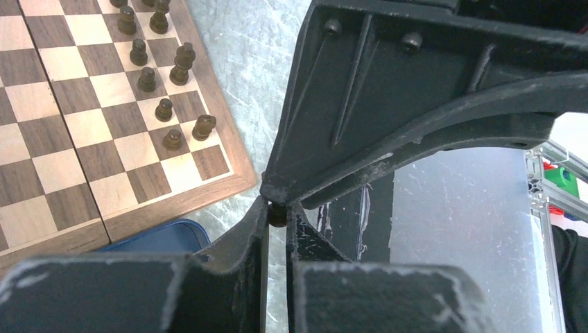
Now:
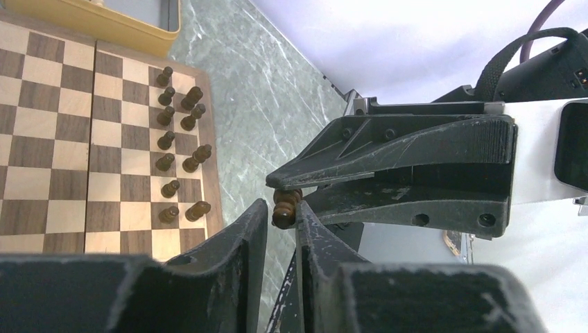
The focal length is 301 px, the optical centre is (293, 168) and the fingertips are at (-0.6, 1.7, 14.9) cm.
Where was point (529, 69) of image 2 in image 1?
out of view
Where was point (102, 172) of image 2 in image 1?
[78, 111]
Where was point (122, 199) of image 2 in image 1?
[114, 136]
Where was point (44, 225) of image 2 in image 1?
[40, 185]
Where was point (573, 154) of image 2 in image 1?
out of view
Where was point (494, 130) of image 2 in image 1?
out of view
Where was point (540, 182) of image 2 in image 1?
out of view
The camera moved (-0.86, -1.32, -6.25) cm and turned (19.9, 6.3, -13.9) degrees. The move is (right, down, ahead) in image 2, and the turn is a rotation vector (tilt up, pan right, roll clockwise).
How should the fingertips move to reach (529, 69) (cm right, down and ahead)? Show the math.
In image 1: out of view, so can't triangulate
Depth ≈ 20.0 cm
Right of the camera ≈ 16.0 cm
Down from the camera ≈ -6.7 cm
Offset = (right, down, depth) - fingertips = (16.0, -6.7, 20.0) - (-0.6, 1.7, 14.9) = (16.6, -8.4, 5.1) cm
If I closed now, would that point be between the fingertips? no
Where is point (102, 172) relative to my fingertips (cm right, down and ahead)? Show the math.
In image 1: (78, 111)
Lens distortion: small
With the camera's turn undone = (78, 111) rotated by (-19.9, -6.3, 13.9) degrees = (42, 158)
Shift in x = 42 - 102 = -60 px
Pixels from centre = 42 - 293 = -251 px
Depth = (focal length · move right - pixels from centre · move ahead) / shift = (301 · (-0.86) - (-251) · (-6.25)) / (-60) = (-258.86 - 1568.75) / (-60) = -1827.61 / (-60) = 30.5 cm
Right of the camera ≈ -19.6 cm
Down from the camera ≈ 0.4 cm
Offset = (right, down, depth) - fingertips = (-19.6, 0.4, 30.5) - (-0.6, 1.7, 14.9) = (-19.0, -1.3, 15.6) cm
If I closed now, would that point be between the fingertips? no
